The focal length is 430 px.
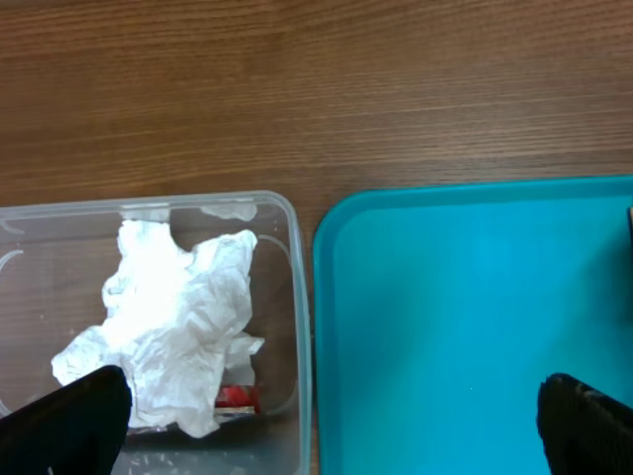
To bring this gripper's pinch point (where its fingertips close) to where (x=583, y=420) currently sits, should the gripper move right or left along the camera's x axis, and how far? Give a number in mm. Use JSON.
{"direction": "right", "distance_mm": 46}

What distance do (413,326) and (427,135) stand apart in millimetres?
158

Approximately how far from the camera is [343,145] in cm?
36.1

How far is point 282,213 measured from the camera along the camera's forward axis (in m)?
0.268

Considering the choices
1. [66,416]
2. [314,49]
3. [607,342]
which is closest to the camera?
[66,416]

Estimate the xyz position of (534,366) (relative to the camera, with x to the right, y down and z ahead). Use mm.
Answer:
(171, 101, 326)

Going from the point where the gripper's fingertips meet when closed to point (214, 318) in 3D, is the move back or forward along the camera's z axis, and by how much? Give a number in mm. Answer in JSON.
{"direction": "forward", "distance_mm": 235}

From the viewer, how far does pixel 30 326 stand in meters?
0.386

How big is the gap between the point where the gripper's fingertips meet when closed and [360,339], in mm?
257

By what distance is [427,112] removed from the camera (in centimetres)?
35.4

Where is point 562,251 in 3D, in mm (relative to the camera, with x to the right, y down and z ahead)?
(195, 11, 329)

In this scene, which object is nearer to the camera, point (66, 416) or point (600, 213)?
point (66, 416)

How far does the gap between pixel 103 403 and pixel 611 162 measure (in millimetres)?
382

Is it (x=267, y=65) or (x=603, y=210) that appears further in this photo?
(x=267, y=65)

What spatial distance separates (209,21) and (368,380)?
34.0 cm

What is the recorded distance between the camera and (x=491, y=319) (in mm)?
333

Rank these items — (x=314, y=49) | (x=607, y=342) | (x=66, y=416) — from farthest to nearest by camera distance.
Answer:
(x=314, y=49) → (x=607, y=342) → (x=66, y=416)

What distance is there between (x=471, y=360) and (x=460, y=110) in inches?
8.04

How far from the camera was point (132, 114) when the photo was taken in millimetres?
390

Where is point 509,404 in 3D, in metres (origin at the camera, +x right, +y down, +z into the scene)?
(0.151, 0.131, 0.326)

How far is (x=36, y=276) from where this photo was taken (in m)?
0.388

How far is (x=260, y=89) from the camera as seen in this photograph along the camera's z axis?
0.375 metres

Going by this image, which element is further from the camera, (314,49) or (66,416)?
(314,49)

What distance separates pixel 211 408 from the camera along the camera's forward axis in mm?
308

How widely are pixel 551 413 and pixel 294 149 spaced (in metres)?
0.308

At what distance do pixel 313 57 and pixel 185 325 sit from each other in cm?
24.5

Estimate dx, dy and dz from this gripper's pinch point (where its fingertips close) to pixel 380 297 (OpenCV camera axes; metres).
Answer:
(0.049, 0.015, 0.251)
